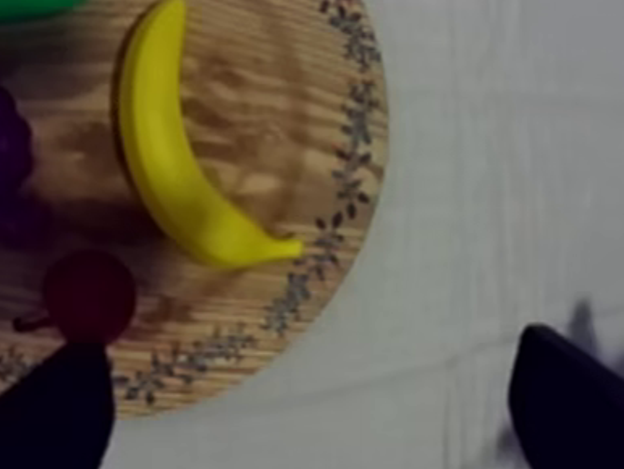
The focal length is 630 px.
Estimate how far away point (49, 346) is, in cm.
33.7
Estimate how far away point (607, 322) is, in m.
0.493
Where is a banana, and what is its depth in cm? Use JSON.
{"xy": [217, 233], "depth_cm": 34.2}
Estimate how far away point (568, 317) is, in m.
0.474
